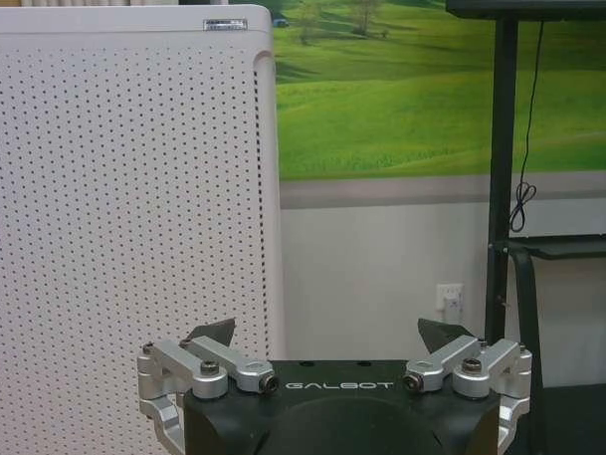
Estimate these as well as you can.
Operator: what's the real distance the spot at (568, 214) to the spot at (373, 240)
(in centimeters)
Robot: 62.2
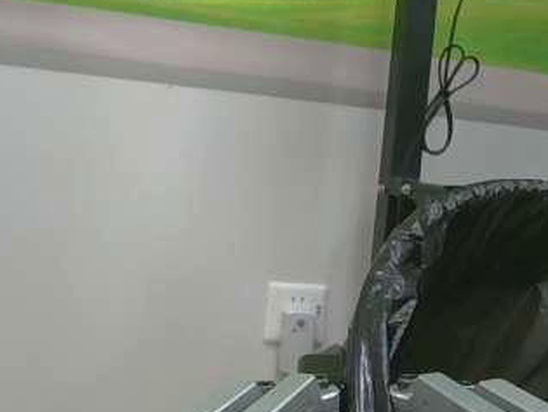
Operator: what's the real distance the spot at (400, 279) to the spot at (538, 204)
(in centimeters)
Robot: 7.5
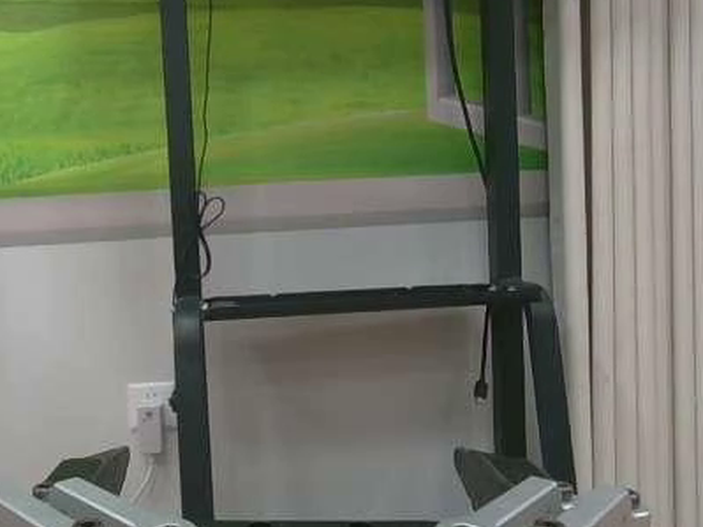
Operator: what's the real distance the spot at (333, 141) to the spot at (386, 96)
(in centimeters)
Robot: 12.2
